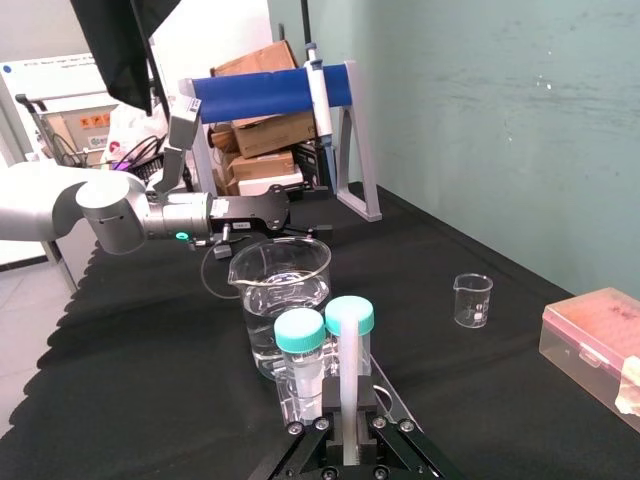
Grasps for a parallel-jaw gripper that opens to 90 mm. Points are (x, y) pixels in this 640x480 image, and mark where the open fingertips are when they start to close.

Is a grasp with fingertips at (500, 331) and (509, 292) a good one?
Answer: No

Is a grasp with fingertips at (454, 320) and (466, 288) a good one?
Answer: Yes

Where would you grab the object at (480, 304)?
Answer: [[443, 301], [499, 308]]

